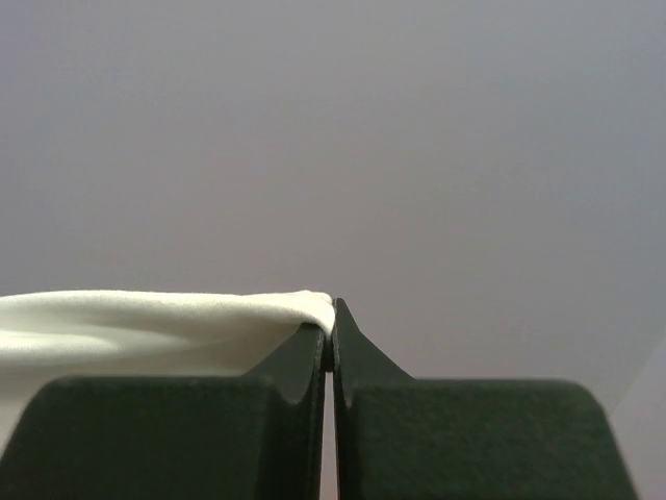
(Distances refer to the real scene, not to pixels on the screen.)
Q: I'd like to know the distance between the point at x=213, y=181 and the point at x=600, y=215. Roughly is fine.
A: roughly 40 cm
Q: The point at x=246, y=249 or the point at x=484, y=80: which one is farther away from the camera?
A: It's the point at x=246, y=249.
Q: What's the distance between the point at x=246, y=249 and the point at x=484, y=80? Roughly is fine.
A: Looks like 30 cm.
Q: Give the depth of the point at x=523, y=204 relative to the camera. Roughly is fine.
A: It's roughly 41 cm from the lens.
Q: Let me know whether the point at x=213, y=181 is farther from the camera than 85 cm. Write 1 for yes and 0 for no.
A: 0
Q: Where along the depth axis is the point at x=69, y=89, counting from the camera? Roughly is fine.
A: That's 44 cm.
